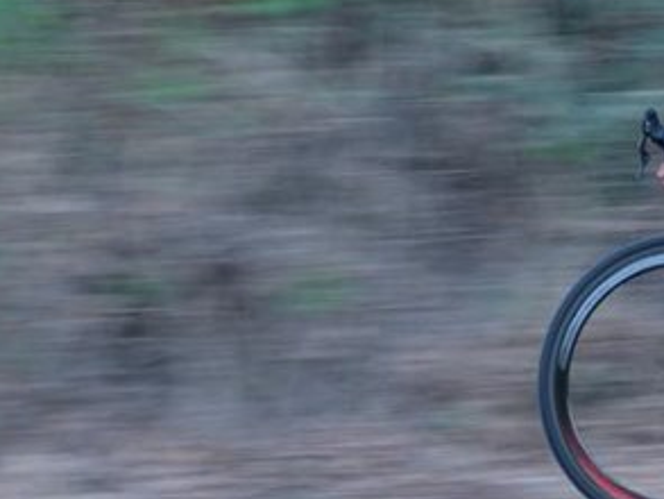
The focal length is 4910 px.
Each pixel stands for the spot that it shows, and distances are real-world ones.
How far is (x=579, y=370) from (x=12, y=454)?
8.39 feet

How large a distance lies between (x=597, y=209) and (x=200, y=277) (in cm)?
177

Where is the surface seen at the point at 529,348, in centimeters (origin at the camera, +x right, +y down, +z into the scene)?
(83, 42, 2069)

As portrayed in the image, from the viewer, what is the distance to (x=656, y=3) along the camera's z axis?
2217 centimetres

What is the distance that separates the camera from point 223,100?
21733 mm

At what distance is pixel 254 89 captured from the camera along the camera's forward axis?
71.5ft

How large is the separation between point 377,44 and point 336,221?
3.45 ft

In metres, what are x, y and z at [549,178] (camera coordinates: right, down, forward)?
(0.96, -0.32, 21.71)

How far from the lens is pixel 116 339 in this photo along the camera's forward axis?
2104 cm

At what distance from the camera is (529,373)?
2047 cm

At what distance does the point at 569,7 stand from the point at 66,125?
248cm

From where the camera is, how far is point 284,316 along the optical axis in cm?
2103

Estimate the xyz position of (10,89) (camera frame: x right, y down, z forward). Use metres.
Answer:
(-1.42, -0.70, 21.69)

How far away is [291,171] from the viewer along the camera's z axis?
21677mm

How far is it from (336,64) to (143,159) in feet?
3.73

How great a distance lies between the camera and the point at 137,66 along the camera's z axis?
21.9m

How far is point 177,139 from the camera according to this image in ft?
70.9

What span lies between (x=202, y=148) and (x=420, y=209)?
1.00 meters
